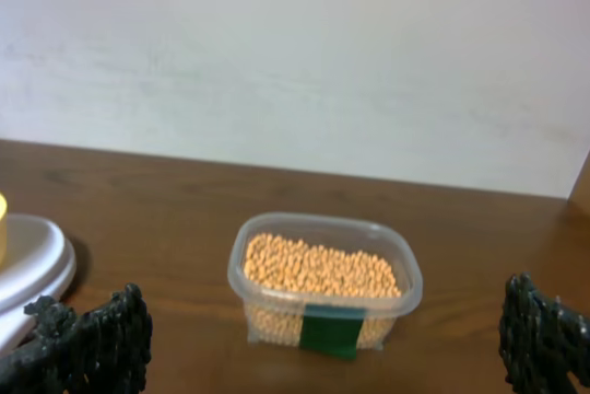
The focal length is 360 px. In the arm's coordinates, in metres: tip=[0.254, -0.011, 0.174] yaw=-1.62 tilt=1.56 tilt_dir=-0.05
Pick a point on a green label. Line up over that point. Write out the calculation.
Green label: pixel (329, 334)
Spot straight below the gripper: below the image
Offset right in the image ≈ 0.024 m
Offset up in the image ≈ 0.134 m
Image right, in the arm's axes = (cos(yaw), sin(yaw)) = (cos(-1.62), sin(-1.62)) = (-0.049, -0.999)
Image up, in the arm's axes = (-sin(yaw), cos(yaw)) = (0.999, -0.049)
Move = offset right × image right + offset up × image up = 0.024 × (-0.049, -0.999) + 0.134 × (0.999, -0.049) = (0.133, -0.031) m
Goal = tip + move = (0.254, -0.011) + (0.133, -0.031) = (0.387, -0.042) m
Distance to move = √(0.133² + (-0.031)²) = 0.137 m
Lined up to begin with (within 0.02 m)? 0.137 ≥ 0.02, so no
